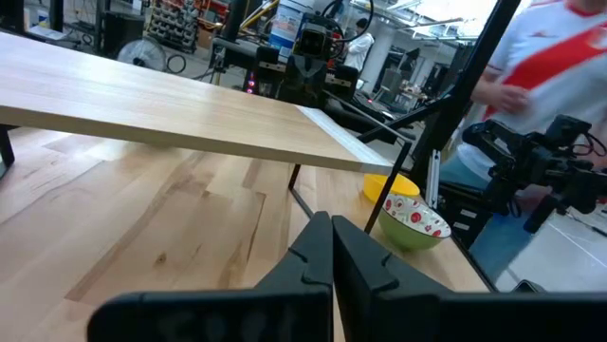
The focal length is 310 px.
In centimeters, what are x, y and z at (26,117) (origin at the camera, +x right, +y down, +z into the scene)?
(-17.6, -3.5, 19.1)

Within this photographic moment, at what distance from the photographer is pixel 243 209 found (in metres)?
0.430

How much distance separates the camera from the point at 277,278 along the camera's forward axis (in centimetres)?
6.2

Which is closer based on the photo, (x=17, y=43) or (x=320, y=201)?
(x=17, y=43)

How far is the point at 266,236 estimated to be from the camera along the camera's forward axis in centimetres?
39.5

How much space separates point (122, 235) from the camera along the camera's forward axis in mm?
317

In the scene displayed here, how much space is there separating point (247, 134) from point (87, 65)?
0.602 ft

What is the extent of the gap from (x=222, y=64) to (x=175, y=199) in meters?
0.839

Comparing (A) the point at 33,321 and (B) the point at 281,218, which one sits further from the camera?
(B) the point at 281,218

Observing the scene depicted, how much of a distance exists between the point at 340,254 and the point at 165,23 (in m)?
4.955

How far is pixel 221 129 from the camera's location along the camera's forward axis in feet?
0.884

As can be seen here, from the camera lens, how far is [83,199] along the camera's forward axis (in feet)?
1.124

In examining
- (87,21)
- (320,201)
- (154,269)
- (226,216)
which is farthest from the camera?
(87,21)

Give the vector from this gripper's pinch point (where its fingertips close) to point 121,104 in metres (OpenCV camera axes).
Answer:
(-0.157, -0.074, 0.133)

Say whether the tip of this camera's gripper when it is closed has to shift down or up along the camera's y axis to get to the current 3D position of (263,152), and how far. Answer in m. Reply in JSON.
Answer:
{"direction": "up", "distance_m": 0.037}

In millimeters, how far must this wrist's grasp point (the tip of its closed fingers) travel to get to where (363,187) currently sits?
504

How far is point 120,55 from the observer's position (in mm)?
2935

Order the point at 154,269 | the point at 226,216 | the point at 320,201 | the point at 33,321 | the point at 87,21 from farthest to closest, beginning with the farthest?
1. the point at 87,21
2. the point at 320,201
3. the point at 226,216
4. the point at 154,269
5. the point at 33,321

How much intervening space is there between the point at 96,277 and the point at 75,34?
4.149 metres

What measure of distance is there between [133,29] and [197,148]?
4.178 metres

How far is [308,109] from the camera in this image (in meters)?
0.461

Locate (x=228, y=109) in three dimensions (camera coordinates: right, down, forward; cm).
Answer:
(-8.4, -6.9, 32.9)

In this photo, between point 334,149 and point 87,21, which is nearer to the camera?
point 334,149

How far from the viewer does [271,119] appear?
349 millimetres

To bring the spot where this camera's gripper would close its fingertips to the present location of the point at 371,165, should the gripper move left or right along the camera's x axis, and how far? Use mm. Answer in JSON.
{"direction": "right", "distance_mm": 58}

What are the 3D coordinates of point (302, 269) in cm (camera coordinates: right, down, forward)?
(-0.1, 2.1, 6.6)

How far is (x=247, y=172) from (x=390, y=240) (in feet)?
0.845
